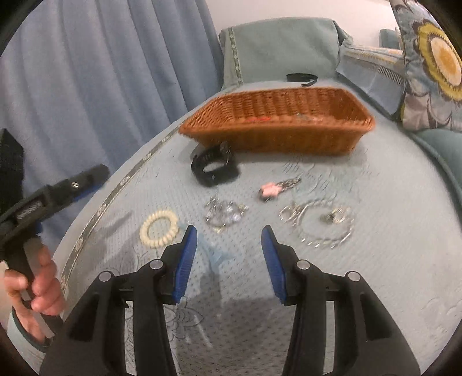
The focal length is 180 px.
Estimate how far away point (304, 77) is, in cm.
77.8
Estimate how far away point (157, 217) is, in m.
0.216
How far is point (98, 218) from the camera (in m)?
0.260
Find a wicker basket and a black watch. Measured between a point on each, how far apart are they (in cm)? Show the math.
Wicker basket: pixel (294, 131), depth ≈ 19.0 cm
Black watch: pixel (227, 173), depth ≈ 22.1 cm
Offset in the image plane ≈ 9.1 cm
Depth offset = 22.1 − 19.0 = 3.1 cm
Total distance = √(offset in the image plane² + depth offset²) = √(9.1² + 3.1²) = 9.6 cm
